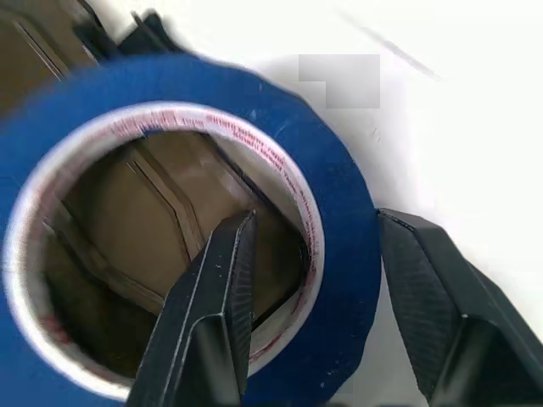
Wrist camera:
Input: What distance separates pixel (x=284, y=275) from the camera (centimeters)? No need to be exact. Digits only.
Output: 11
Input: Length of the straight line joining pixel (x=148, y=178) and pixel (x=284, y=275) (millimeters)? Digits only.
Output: 56
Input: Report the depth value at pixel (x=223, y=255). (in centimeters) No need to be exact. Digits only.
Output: 7
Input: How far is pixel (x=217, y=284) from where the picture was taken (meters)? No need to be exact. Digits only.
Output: 0.07
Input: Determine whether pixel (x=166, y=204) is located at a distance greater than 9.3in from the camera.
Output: no
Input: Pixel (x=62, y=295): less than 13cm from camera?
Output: yes
